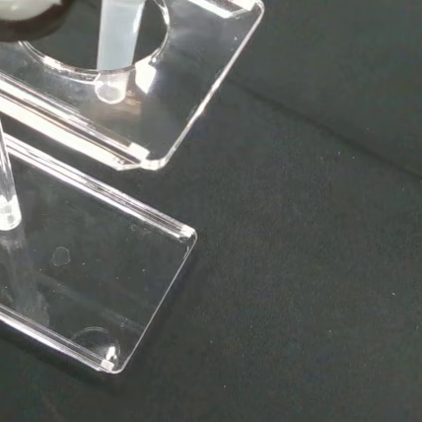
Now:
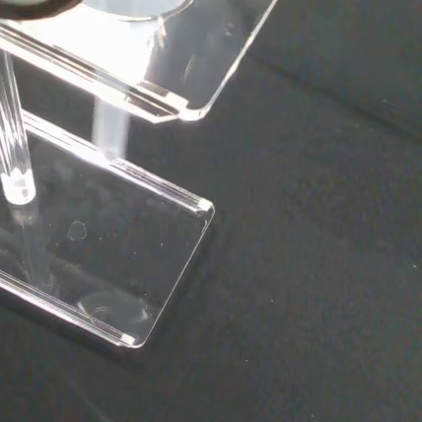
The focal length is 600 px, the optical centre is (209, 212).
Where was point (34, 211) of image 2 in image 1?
[19, 236]
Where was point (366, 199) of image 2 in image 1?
[347, 226]
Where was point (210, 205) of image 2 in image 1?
[192, 232]
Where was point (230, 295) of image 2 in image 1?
[210, 320]
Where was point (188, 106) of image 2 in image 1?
[148, 157]
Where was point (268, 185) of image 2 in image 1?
[251, 212]
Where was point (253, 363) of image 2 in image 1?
[231, 389]
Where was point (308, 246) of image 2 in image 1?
[288, 272]
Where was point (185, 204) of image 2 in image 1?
[168, 230]
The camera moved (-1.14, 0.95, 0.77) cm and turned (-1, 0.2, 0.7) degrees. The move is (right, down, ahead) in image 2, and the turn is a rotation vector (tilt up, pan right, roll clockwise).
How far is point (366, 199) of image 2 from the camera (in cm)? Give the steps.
Match in image 1: (347, 226)
Lens distortion: small
Corrected for the turn = (347, 226) rotated by (1, -0.2, -0.7) degrees = (345, 214)
Parallax in x = 345 - 366 = -21 px
Pixels from centre = 345 - 209 = 136 px
Depth = (focal length × move right - pixels from centre × move ahead) / parallax = (600 × (-1.14) - 136 × 0.77) / (-21) = (-684 - 104.72) / (-21) = -788.72 / (-21) = 37.6 cm
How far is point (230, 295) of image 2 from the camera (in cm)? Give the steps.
Match in image 1: (210, 320)
Lens distortion: small
Corrected for the turn = (210, 320) rotated by (1, -0.2, -0.7) degrees = (209, 309)
Parallax in x = 209 - 230 = -21 px
Pixels from centre = 209 - 209 = 0 px
Depth = (focal length × move right - pixels from centre × move ahead) / parallax = (600 × (-1.14) - 0 × 0.77) / (-21) = (-684 - 0) / (-21) = -684 / (-21) = 32.6 cm
